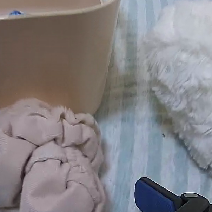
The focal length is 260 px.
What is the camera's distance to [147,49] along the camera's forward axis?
7.56 inches

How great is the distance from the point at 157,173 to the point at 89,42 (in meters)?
0.12

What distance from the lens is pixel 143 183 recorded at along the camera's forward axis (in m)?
0.13

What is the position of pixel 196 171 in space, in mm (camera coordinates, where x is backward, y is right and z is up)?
(-214, 80, -55)

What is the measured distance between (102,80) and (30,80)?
58 mm

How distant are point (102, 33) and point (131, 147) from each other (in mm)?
105

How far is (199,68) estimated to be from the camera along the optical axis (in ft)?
0.56

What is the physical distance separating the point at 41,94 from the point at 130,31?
7.12 inches

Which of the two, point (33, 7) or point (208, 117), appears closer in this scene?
point (208, 117)

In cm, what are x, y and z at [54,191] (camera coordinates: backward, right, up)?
(-13.1, -2.6, -4.5)

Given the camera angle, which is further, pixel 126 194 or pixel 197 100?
pixel 126 194

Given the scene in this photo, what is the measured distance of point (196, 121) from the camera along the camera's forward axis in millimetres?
183

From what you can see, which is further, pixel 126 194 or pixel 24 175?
pixel 126 194

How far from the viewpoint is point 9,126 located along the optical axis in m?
0.15

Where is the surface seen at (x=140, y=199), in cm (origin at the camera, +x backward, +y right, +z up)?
(-12.9, 1.9, -4.7)

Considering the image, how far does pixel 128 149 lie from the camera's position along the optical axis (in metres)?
0.22

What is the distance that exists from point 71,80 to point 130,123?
83 millimetres

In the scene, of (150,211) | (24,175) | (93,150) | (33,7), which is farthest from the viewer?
(33,7)

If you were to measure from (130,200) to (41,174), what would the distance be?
89 millimetres

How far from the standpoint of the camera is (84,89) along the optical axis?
7.32 inches

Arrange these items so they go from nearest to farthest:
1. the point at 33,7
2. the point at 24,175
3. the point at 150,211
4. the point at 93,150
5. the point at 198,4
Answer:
the point at 150,211 < the point at 24,175 < the point at 93,150 < the point at 198,4 < the point at 33,7

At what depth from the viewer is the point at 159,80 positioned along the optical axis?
18.5 centimetres

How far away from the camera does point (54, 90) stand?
175 mm
